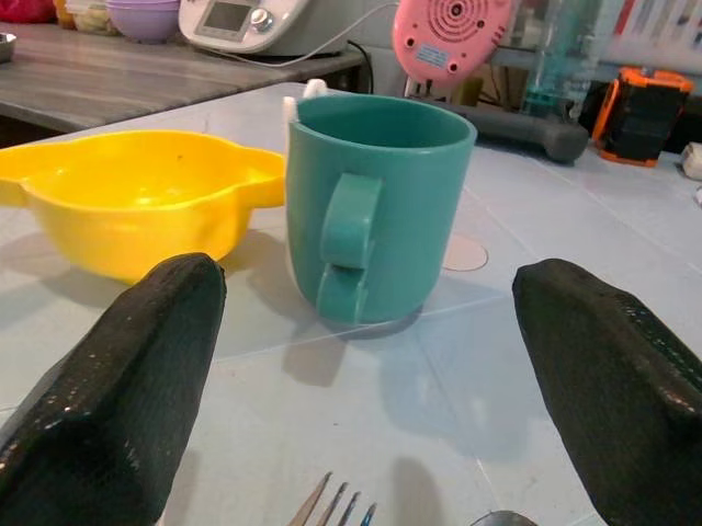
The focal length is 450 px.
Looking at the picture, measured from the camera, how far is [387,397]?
176 mm

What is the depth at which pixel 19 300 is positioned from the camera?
0.208 m

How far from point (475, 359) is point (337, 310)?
0.077 m

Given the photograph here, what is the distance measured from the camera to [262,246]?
26.6cm

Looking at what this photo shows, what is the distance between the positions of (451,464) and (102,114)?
0.490m

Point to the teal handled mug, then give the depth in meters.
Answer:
(374,203), 0.149 meters

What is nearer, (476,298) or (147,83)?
(476,298)

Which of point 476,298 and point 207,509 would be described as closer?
point 207,509

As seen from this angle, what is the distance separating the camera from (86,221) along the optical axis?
0.583 feet

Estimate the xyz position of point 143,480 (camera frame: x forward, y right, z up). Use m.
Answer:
(0.062, -0.029, -0.032)

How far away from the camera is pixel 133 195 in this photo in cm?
26.1

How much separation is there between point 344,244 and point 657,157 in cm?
44.6

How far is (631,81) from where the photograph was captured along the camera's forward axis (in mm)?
431

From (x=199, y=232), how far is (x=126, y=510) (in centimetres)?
15.2

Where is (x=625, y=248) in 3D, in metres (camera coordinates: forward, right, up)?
(0.300, 0.189, 0.006)

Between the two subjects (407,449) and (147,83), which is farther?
(147,83)

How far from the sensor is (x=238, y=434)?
156 mm

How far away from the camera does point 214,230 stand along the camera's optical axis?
20.8 centimetres
